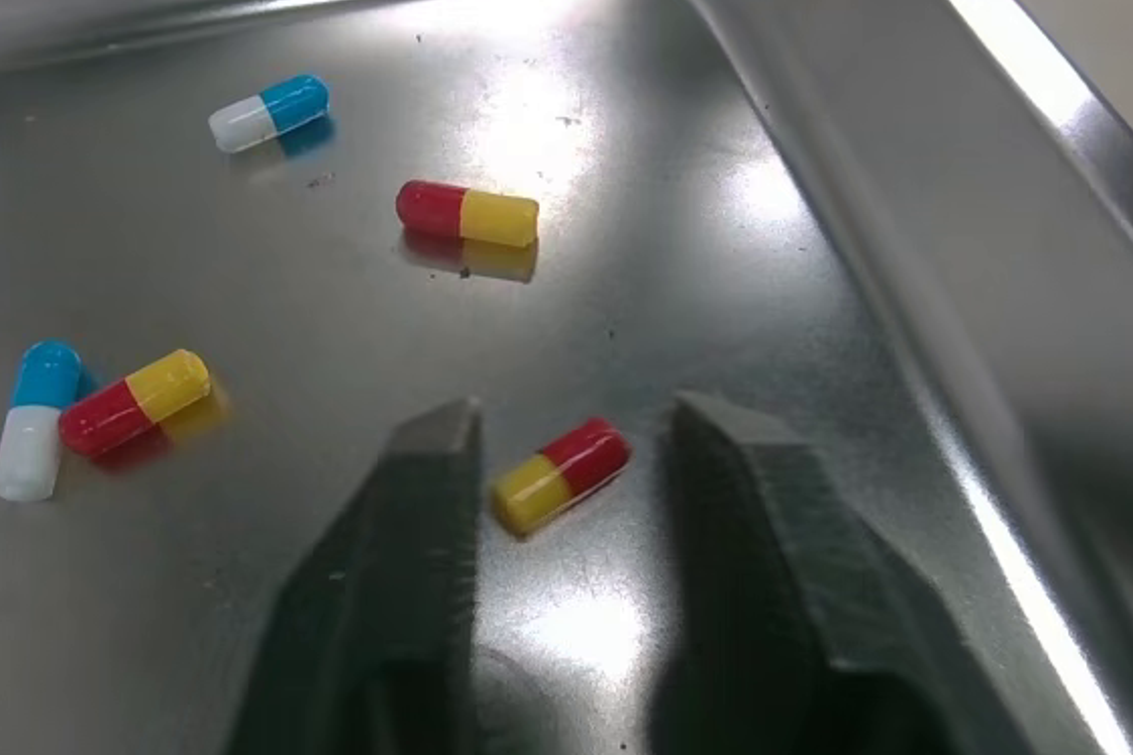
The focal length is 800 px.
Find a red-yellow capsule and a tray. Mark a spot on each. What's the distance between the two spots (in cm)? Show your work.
Red-yellow capsule: pixel (562, 477), depth ≈ 9.7 cm
Tray: pixel (992, 372), depth ≈ 9.7 cm
Gap across the image ≈ 5.5 cm
Depth gap = 9.7 - 9.7 = 0.0 cm
Straight-line distance = √(gap across the image² + depth gap²) = √(5.5² + 0.0²) = 5.5 cm
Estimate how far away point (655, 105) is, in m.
0.131
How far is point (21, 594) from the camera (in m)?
0.094
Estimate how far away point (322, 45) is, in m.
0.142
